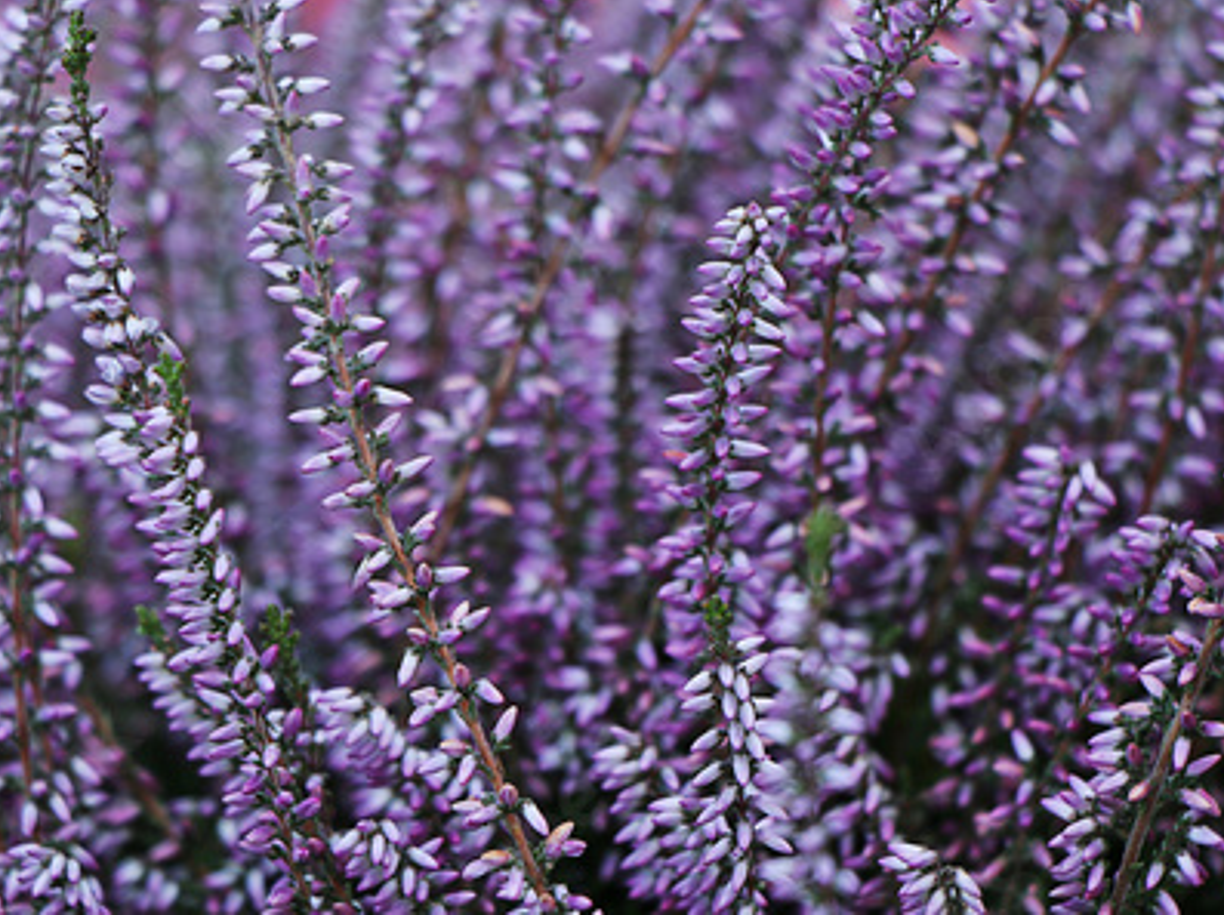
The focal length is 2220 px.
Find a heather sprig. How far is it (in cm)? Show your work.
Position in the image: (183, 525)
Endpoints: (72, 20), (294, 901)
Span in the image = sqrt((294 - 72)**2 + (901 - 20)**2) = 909 px
True span ~ 11.0 cm
Distance from the camera = focal length * true span / span in the image = 2220 * 11.0 / 909 = 26.9 cm
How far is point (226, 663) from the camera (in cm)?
27.5
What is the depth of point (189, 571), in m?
0.266
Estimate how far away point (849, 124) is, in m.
0.276
